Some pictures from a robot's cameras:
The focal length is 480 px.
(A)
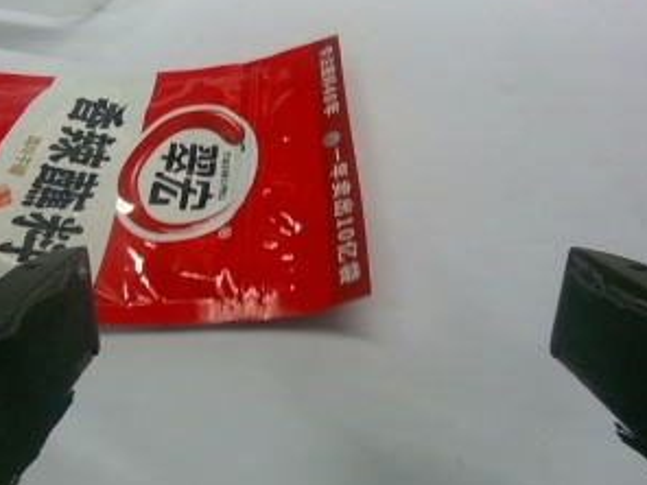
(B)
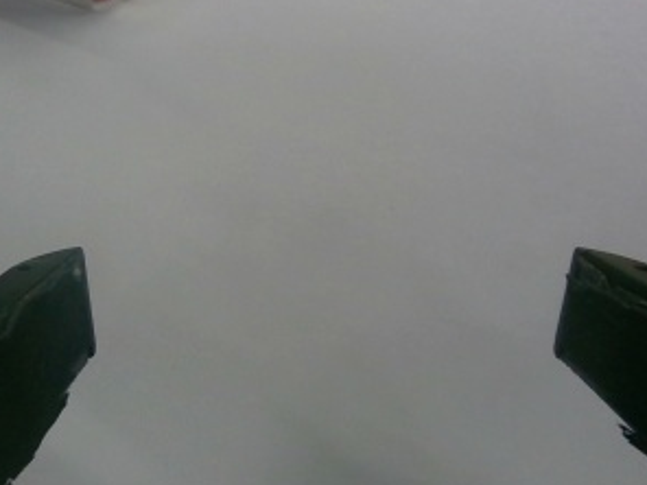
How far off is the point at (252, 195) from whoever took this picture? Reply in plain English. From the look of it, the point at (252, 195) is 21.2 cm from the camera.
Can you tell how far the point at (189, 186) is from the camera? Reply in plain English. The distance between the lens and the point at (189, 186) is 21.2 cm.
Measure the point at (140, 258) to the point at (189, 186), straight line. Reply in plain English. The Euclidean distance from the point at (140, 258) to the point at (189, 186) measures 4.3 cm.
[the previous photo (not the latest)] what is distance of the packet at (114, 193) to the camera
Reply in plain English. The packet at (114, 193) has a depth from the camera of 19.7 cm.
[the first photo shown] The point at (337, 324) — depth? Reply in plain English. The point at (337, 324) sits 16.8 cm from the camera.
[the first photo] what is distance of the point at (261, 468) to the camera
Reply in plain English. Relative to the camera, the point at (261, 468) sits at a depth of 13.9 cm.
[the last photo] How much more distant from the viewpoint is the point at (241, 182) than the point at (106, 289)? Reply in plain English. The front-to-back separation from the point at (106, 289) back to the point at (241, 182) is 3.8 cm.
